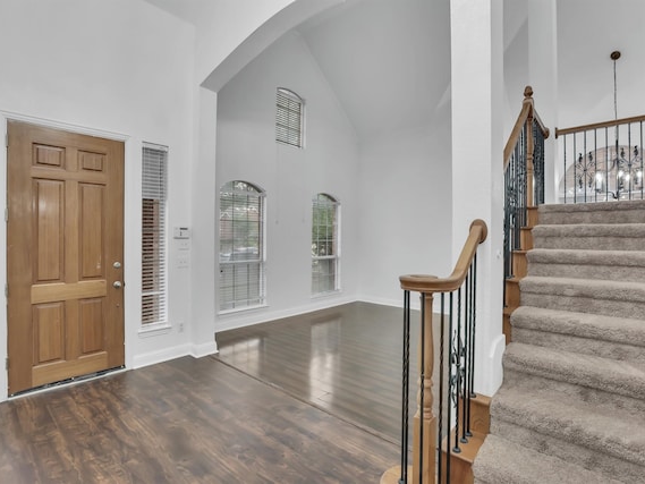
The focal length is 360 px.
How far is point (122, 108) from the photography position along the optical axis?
3787 millimetres

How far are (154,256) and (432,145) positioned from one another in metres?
5.09

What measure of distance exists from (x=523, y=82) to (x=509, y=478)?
6487 mm

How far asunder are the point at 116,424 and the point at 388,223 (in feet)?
18.7

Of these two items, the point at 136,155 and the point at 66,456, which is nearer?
the point at 66,456

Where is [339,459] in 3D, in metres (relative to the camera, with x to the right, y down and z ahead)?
(0.11, 1.35, 2.24)

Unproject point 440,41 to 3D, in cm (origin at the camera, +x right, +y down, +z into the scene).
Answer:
(176, -299, 534)

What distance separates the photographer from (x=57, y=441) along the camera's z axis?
8.29 ft

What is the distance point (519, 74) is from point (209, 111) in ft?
16.9

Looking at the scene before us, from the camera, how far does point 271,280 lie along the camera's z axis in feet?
20.1

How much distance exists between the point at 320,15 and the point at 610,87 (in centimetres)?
549

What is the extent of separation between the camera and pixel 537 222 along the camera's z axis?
3.17 metres

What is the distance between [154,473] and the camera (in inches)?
85.6

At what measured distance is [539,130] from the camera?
3.66 metres

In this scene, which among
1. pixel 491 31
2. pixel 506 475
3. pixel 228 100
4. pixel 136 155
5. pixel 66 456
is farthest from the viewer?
pixel 228 100

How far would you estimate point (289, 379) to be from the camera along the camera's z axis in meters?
3.58

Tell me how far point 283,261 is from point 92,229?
125 inches

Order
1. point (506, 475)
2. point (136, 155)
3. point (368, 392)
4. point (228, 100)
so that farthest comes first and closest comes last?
point (228, 100), point (136, 155), point (368, 392), point (506, 475)

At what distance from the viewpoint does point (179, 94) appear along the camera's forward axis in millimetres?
4211

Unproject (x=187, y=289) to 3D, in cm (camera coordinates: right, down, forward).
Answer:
(-157, 56, 431)

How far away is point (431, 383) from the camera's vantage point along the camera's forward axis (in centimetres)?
163

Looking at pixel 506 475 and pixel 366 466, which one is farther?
pixel 366 466

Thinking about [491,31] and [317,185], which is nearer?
[491,31]
